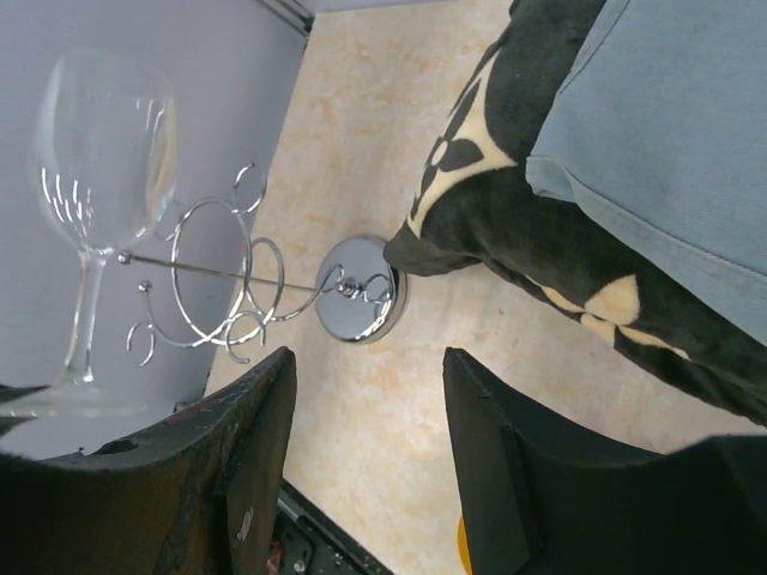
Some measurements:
As seen from the wrist camera, should the stem at (78, 374) be pushed left or right so that it lines up with the gripper? Right.
Looking at the frame, which way is the stem at (78, 374) from the light blue cloth at (653, 137), up or down? Down.
In this view, is the light blue cloth at (653, 137) located to the left of the fingertips? Write 1 for yes and 0 for no. 0
